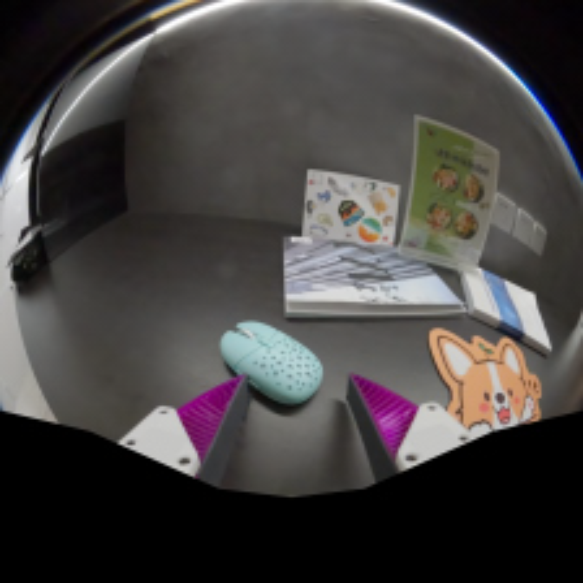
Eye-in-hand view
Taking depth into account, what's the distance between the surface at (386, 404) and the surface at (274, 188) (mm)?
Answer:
About 528 mm.
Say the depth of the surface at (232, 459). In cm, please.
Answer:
Approximately 13.7 cm.
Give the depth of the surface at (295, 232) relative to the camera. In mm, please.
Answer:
I'd say 514 mm.
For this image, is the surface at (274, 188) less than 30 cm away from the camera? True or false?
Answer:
false
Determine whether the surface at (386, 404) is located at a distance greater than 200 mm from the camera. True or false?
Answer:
false
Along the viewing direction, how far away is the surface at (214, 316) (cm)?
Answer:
I'd say 27.3 cm.
